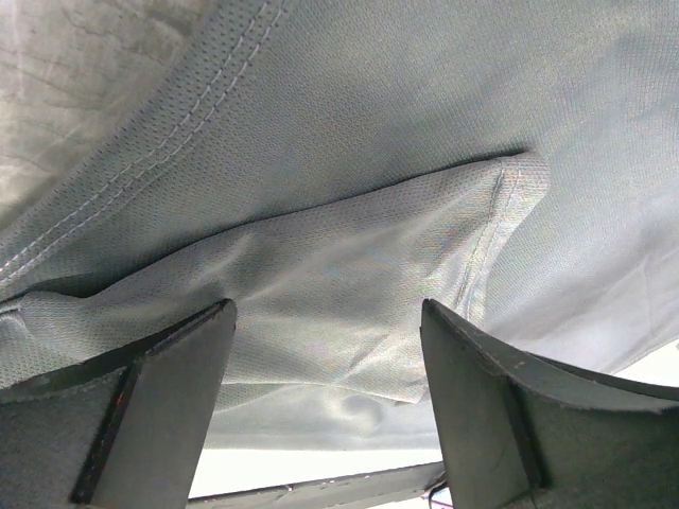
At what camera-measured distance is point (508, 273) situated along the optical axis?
7.92 inches

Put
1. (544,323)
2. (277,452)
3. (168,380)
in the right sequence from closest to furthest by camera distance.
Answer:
1. (168,380)
2. (277,452)
3. (544,323)

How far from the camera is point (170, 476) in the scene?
0.102m

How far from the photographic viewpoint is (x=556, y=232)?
192 mm

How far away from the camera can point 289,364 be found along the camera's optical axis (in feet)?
0.564

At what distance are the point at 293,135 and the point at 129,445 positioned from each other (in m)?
0.078

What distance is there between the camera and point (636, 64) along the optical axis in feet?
0.418

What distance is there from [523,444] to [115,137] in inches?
3.79

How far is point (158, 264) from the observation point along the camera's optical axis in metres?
0.112

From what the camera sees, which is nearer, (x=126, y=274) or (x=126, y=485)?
(x=126, y=485)

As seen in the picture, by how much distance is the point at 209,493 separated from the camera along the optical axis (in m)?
0.280

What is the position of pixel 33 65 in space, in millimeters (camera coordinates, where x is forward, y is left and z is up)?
(75, 55, 35)

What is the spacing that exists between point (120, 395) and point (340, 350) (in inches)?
4.39

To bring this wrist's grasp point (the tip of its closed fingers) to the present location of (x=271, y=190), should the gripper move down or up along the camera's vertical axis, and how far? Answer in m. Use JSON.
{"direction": "up", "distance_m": 0.036}

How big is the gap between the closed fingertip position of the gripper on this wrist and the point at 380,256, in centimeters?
2.8

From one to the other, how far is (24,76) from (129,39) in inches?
0.79

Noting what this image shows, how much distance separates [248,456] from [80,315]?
0.167 metres

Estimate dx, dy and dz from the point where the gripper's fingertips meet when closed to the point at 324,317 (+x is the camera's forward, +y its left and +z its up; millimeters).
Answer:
(12, -1, -6)

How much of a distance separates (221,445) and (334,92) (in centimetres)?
18.5

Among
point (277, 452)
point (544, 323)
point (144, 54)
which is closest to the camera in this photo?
point (144, 54)

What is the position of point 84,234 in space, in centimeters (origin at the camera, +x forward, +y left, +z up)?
(9.8, 6.1, 0.5)

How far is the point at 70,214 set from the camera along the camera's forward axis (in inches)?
3.60

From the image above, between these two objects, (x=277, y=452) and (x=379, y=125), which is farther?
(x=277, y=452)

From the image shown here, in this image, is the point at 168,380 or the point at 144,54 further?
the point at 168,380

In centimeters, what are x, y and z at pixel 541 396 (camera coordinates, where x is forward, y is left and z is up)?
(6.5, -3.2, -2.2)

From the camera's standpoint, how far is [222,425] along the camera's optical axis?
7.69 inches

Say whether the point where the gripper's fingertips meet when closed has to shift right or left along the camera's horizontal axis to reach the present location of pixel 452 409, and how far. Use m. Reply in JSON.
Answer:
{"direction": "right", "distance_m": 0.036}
